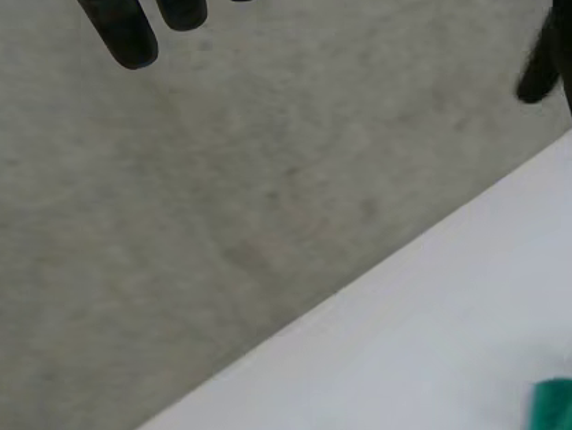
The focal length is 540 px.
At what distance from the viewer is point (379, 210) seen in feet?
2.42

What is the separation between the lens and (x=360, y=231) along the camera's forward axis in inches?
28.59

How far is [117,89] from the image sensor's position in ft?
2.05

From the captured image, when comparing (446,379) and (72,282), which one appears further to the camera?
(72,282)

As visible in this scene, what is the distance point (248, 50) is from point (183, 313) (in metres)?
0.33

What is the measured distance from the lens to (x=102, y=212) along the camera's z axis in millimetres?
618

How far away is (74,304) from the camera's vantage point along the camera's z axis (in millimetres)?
609

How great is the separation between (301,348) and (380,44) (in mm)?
427

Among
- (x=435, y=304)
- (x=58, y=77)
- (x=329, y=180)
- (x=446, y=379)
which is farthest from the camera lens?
(x=329, y=180)

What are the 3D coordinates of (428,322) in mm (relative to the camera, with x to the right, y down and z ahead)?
(131, 98, 488)

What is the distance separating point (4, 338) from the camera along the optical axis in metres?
0.59

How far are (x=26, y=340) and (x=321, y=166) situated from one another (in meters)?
0.39

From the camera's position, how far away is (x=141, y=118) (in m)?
0.63

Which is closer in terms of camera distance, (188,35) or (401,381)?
(401,381)

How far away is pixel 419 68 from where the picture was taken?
0.76m

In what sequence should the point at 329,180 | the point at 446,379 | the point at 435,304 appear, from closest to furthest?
the point at 446,379 < the point at 435,304 < the point at 329,180

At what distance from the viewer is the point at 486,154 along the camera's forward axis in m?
0.80

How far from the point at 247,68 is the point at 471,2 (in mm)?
384

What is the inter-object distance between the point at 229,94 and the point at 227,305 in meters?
0.26

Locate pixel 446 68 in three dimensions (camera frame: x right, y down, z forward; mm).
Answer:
(240, -220, 777)

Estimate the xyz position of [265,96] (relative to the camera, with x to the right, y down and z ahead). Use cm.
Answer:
(-2.5, -15.0, 68.3)

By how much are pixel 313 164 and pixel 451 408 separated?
16.01 inches
